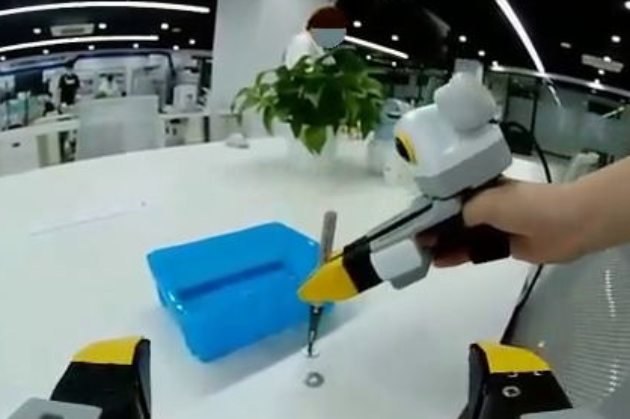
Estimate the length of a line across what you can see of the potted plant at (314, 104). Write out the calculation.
Actual span ≈ 32.5 cm
Opposite edges: (263, 123), (377, 81)
Apparent span = √((377 − 263)² + (123 − 81)²) = 121 px
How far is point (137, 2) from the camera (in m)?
3.501
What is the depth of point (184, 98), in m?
3.136
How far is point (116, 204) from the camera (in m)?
0.542
